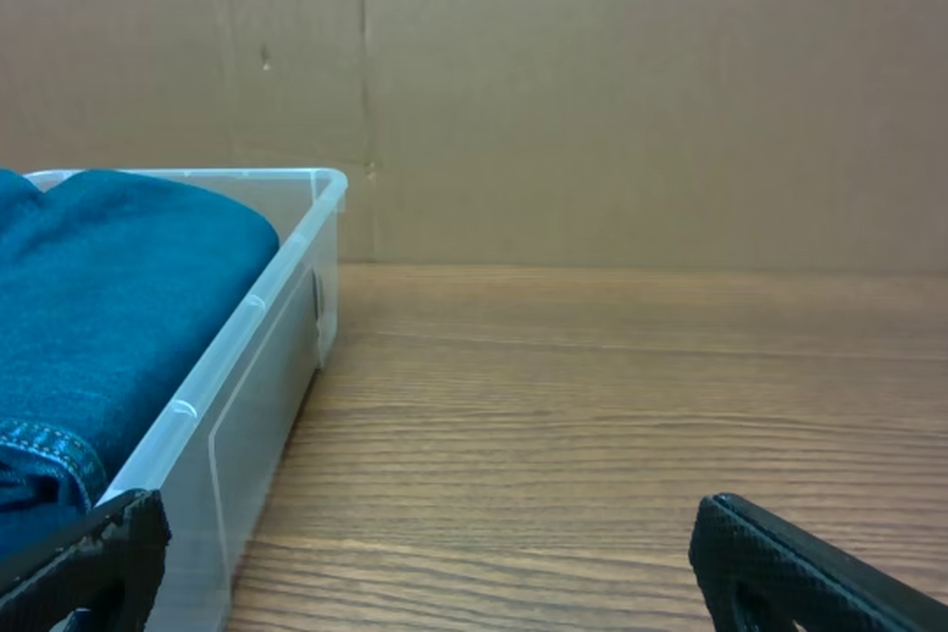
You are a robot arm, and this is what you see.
For alignment with the jeans at pixel (30, 288), is a left correction of the hand required? Return JSON.
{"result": true}

Checking: how far is the jeans at pixel (30, 288) from my camera right now (m)? Return JSON.
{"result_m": 0.303}

